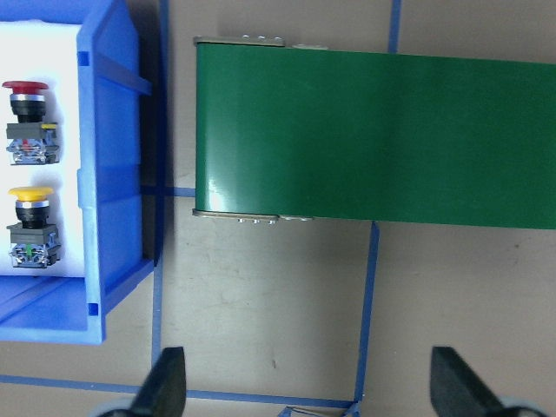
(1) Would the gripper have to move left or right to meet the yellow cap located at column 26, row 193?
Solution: left
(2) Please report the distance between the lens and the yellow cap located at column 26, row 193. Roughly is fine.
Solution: 0.39 m
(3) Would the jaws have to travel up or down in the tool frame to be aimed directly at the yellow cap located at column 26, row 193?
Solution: up
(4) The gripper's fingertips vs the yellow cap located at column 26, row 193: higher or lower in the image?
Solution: lower
